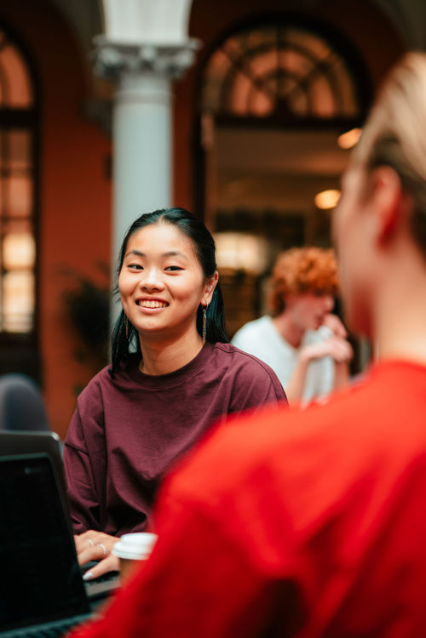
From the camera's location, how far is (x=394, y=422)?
0.64m

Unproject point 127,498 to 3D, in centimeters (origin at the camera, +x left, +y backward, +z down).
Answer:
(19, -187, 40)

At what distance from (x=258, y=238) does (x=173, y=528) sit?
1055cm

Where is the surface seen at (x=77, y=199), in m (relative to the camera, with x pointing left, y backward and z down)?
(1.23, -7.59, -1.09)

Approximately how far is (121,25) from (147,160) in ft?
3.08

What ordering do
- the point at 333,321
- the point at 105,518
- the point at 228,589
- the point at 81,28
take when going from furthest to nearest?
the point at 81,28 > the point at 333,321 > the point at 105,518 > the point at 228,589

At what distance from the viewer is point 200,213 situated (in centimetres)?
782

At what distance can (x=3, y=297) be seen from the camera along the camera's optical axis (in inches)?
300

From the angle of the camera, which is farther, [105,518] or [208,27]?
[208,27]

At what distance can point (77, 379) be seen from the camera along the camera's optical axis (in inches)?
297

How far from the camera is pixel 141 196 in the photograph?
5.96 metres

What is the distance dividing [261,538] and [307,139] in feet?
28.8

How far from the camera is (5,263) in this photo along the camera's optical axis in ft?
25.0

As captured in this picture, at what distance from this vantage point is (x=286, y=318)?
3.91m

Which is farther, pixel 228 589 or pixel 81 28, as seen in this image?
pixel 81 28

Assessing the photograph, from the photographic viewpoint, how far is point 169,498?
0.64 metres

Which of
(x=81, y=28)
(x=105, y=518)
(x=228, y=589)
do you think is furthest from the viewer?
(x=81, y=28)

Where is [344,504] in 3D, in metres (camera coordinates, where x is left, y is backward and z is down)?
(-0.10, -0.62, 0.14)

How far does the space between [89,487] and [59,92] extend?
6270 millimetres

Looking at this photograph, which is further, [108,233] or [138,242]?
[108,233]

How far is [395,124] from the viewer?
0.71 m

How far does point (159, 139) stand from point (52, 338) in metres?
2.38

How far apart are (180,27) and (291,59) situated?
7.94 feet
